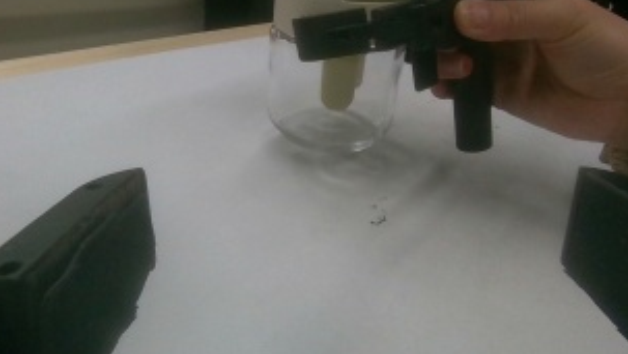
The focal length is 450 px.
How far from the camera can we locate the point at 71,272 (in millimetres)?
63

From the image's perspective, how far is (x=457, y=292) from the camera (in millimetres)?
221

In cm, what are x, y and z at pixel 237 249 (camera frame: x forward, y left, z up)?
(22.6, 3.8, -3.6)

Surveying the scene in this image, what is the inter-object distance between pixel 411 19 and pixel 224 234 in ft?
0.476

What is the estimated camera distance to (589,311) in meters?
0.222

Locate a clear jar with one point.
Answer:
(330, 100)

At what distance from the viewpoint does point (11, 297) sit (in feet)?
0.180

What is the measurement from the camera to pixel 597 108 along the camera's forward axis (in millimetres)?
264

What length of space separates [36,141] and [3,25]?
1.343m

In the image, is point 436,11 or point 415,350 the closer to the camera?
point 415,350

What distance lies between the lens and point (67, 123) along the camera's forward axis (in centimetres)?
30.7

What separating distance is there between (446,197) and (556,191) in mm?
90

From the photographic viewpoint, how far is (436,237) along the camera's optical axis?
25.6cm

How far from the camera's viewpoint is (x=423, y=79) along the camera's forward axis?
273mm

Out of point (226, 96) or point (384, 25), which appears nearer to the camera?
point (384, 25)

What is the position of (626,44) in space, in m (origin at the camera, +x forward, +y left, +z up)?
(0.231, -0.164, 0.070)

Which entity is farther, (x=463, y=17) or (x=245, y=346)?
(x=463, y=17)

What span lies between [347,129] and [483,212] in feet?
0.331
